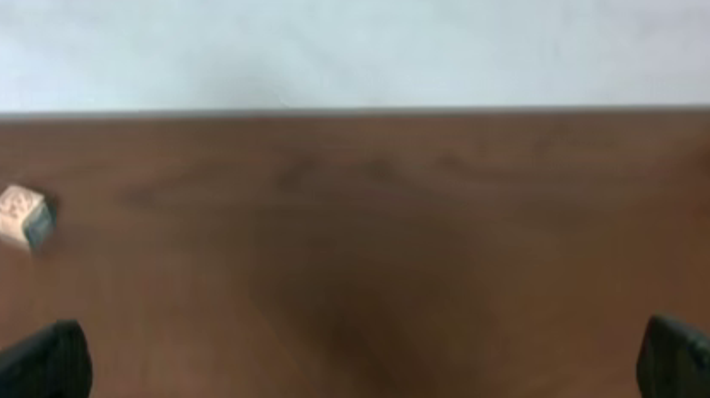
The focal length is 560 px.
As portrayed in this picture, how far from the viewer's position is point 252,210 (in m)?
0.499

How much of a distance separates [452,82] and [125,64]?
32.6 centimetres

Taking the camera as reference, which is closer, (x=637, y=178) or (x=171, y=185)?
(x=171, y=185)

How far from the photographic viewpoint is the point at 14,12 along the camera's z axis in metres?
0.432

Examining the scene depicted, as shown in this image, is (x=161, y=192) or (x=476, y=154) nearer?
(x=161, y=192)

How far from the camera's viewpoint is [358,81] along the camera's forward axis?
1.844 ft

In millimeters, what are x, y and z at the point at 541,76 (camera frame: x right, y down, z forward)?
(205, -135, 601)

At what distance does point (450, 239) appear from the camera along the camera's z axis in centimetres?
51.3

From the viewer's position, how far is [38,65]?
0.478 metres

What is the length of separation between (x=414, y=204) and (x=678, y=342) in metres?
0.446

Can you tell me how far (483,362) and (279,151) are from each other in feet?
0.879

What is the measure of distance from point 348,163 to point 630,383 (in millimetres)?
308

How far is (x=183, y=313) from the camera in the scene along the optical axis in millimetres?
434

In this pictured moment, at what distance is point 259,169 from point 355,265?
0.434 ft

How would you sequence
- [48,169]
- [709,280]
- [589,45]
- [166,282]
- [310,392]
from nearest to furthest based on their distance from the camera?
[310,392]
[166,282]
[48,169]
[709,280]
[589,45]

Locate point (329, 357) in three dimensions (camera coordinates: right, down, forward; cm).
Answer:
(-1.9, 12.0, 43.1)

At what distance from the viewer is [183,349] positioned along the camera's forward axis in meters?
0.418

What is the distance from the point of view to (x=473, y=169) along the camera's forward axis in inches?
22.40

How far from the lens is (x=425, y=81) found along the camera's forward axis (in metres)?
0.579

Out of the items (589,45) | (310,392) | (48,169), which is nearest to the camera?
(310,392)

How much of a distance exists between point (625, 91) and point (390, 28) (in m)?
0.315

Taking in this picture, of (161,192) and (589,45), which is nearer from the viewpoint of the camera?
(161,192)

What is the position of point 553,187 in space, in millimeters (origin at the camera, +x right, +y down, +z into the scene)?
(205, -13, 572)
